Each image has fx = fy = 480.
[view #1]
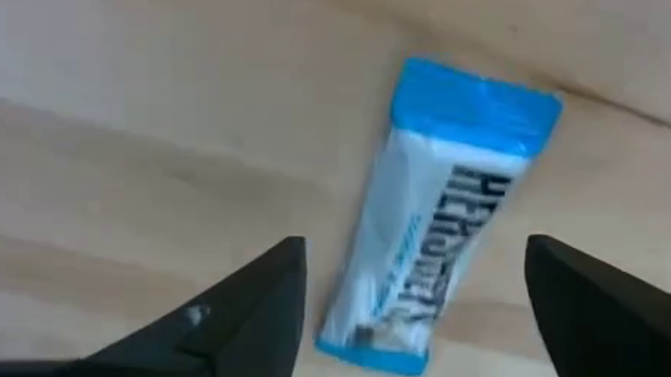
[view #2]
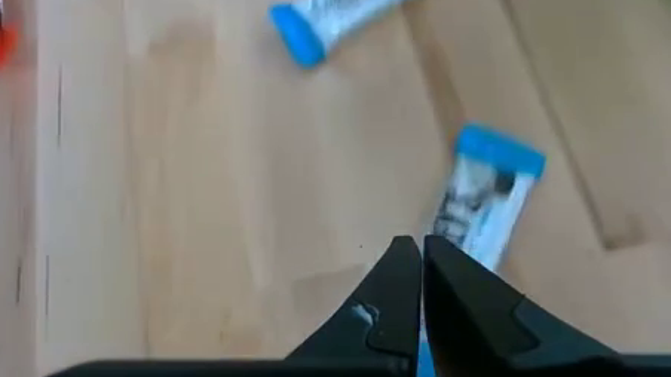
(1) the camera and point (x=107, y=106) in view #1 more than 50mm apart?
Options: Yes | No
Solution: Yes
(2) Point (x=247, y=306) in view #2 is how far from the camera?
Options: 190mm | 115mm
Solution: 190mm
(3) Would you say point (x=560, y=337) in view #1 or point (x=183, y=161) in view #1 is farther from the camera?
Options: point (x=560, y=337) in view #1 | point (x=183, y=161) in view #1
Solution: point (x=183, y=161) in view #1
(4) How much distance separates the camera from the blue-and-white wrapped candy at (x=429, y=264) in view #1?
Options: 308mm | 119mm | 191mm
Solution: 119mm
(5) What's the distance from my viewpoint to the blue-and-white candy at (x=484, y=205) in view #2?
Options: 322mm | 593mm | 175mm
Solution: 175mm
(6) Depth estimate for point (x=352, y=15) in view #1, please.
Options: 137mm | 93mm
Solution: 93mm
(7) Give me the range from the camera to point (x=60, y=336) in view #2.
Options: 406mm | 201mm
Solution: 201mm
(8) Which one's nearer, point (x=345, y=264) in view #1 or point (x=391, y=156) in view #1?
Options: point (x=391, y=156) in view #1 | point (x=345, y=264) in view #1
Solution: point (x=391, y=156) in view #1
